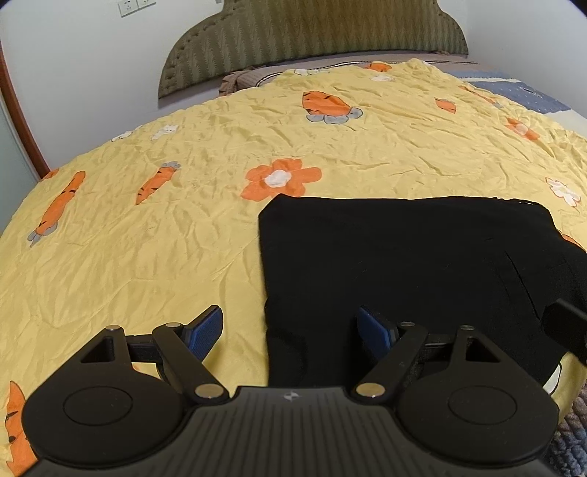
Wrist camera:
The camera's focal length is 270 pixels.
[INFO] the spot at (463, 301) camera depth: 5.9 inches.
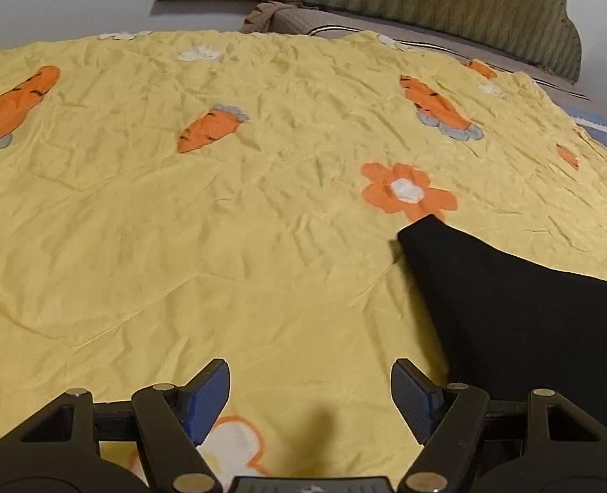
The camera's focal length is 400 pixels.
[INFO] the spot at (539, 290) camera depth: 10.4 inches.
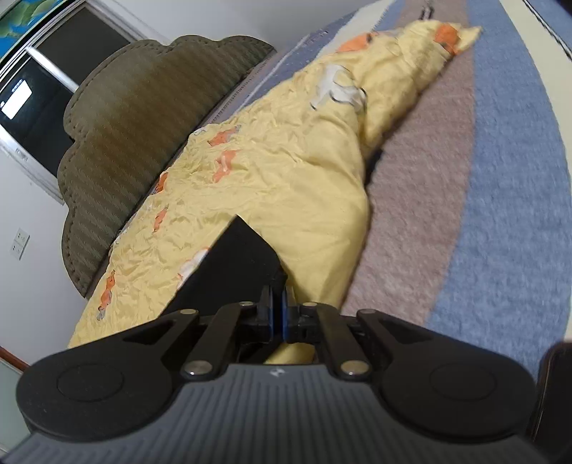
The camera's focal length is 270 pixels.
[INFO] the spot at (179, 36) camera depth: 46.7 inches.
